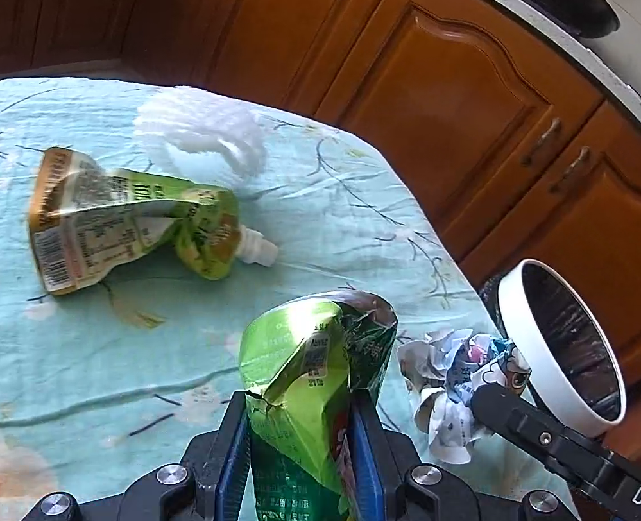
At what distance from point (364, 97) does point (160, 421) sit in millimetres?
755

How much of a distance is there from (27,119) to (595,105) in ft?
2.448

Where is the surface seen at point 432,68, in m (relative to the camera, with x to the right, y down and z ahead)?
(0.211, -0.363, 0.661)

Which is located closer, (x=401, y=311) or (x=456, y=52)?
(x=401, y=311)

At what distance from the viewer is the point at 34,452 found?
0.348ft

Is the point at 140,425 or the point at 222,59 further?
the point at 222,59

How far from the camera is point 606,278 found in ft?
1.913

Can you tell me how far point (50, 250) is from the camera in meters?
0.149

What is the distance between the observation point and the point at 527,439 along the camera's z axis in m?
0.142

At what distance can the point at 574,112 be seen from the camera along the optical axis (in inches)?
20.98

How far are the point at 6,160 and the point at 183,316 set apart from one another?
16.1cm

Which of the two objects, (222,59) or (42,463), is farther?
(222,59)

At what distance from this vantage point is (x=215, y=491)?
2.66 inches

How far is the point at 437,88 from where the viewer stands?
670 millimetres

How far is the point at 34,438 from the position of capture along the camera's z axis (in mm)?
110

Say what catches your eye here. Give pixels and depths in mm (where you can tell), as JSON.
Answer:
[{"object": "crushed green can", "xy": [310, 425], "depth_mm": 94}, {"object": "white foam fruit net", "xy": [201, 136]}, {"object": "flattened green drink pouch", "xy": [124, 226], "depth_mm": 169}, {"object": "wrapper", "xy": [452, 387], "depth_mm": 170}, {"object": "bin", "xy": [561, 342], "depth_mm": 416}]

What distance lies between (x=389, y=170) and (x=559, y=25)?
0.651 meters

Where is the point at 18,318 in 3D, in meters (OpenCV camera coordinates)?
(-0.133, 0.022, 0.137)
